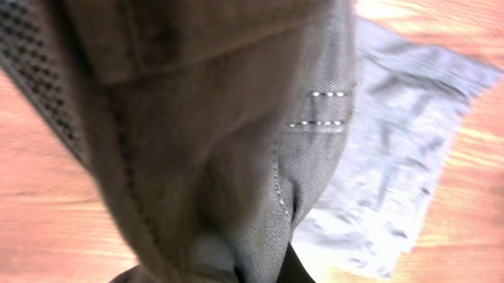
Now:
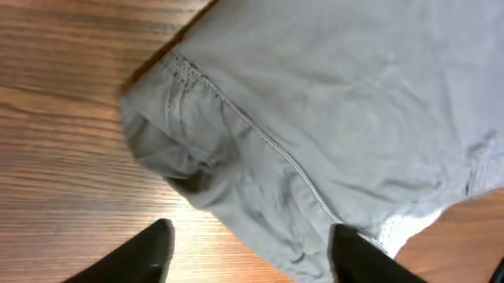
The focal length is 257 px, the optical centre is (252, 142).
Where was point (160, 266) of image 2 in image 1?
on the gripper
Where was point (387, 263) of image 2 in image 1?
on the gripper
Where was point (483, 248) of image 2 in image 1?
out of view
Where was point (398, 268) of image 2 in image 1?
on the gripper
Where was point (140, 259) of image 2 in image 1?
on the gripper
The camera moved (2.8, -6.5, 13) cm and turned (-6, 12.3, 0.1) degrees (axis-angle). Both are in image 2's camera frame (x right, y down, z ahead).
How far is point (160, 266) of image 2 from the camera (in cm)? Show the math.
In image 1: it moves with the camera, so can't triangulate
Depth by eye ≈ 8.7 cm
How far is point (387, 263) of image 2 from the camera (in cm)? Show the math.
In image 1: it moves with the camera, so can't triangulate
Depth by eye ≈ 6.3 cm
